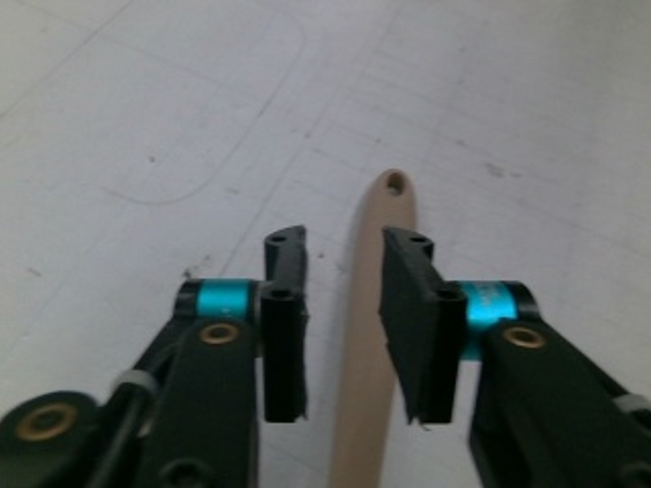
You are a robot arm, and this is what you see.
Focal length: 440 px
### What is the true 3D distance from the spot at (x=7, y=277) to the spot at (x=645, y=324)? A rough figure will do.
approx 25 cm

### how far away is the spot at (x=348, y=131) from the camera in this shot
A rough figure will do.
Its depth is about 21 cm.

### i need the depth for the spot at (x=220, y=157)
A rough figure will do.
Estimated at 20 cm.

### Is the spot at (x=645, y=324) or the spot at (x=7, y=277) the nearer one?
The nearer one is the spot at (x=7, y=277).

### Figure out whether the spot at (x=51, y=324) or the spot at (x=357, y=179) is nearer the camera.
The spot at (x=51, y=324) is closer.

